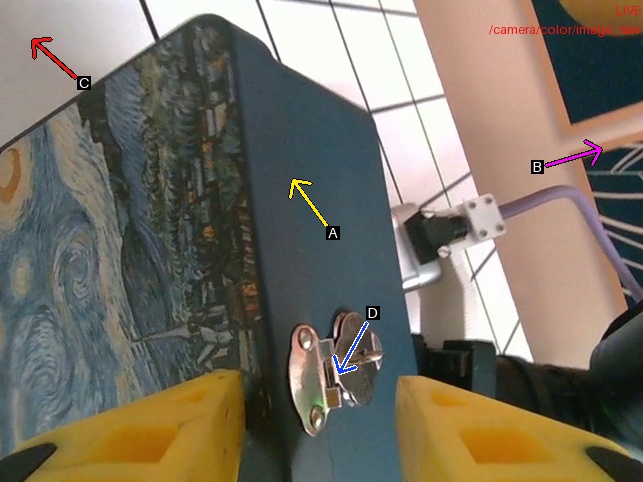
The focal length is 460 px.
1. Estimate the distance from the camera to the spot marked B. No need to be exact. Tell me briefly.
About 0.55 m from the camera.
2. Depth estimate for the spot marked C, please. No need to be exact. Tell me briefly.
The depth is 0.20 m.
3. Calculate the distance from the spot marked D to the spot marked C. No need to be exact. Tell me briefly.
I get 0.20 m.
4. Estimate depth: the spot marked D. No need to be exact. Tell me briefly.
0.11 m, roughly.
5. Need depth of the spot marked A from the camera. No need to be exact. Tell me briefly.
0.11 m from the camera.
